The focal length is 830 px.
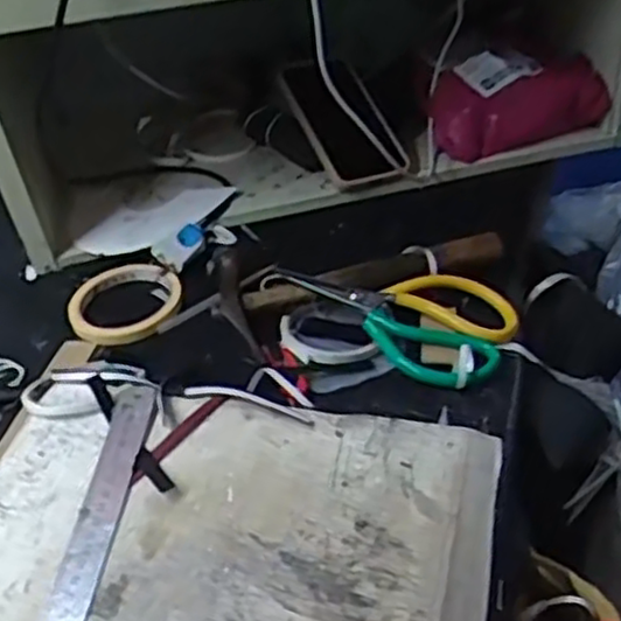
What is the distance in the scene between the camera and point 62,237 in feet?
2.459

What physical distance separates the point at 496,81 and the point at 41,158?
0.417 metres

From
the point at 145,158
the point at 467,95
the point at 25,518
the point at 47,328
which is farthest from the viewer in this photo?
the point at 145,158

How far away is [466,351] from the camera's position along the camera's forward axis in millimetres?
592

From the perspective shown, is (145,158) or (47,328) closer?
(47,328)

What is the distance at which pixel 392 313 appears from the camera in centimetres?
63.0

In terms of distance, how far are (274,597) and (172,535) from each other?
7.7cm

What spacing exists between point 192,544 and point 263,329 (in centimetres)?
20.6

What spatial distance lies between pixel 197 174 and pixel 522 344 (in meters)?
0.388

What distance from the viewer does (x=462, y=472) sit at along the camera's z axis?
49.9 centimetres

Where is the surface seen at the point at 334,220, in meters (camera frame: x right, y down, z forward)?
(0.023, -0.086, 0.792)

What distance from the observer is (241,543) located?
47.7cm

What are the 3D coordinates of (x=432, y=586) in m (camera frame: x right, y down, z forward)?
(0.066, 0.149, 0.442)

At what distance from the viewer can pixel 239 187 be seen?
79.9 centimetres

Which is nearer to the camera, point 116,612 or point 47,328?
point 116,612

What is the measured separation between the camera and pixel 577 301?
67.6cm

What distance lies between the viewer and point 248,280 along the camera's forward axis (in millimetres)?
710

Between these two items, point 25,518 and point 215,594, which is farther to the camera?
point 25,518

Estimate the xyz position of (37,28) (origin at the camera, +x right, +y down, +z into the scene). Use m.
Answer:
(-0.200, -0.207, 0.616)

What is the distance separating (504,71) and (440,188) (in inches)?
4.84

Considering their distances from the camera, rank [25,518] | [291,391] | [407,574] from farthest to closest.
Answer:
[291,391]
[25,518]
[407,574]

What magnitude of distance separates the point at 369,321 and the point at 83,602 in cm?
28.1

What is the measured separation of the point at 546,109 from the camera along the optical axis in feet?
2.602
